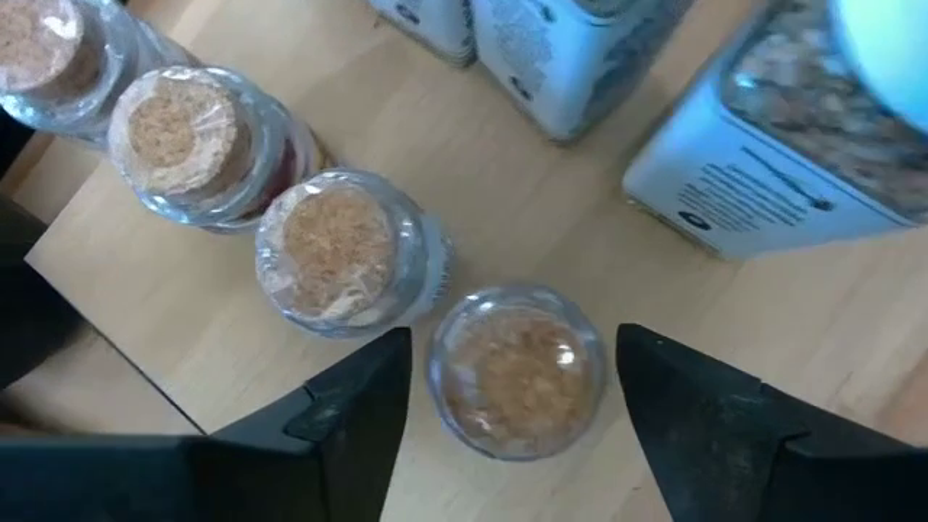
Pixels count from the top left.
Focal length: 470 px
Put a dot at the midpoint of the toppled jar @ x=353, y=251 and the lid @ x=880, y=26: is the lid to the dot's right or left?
Right.
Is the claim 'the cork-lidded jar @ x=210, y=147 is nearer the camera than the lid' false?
Yes.
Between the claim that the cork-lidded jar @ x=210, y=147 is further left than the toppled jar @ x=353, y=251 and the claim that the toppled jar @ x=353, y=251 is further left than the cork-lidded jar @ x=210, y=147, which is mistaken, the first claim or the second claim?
The second claim.
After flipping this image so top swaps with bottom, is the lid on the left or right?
Right.
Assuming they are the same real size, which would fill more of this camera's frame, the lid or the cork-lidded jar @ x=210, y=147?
The lid.
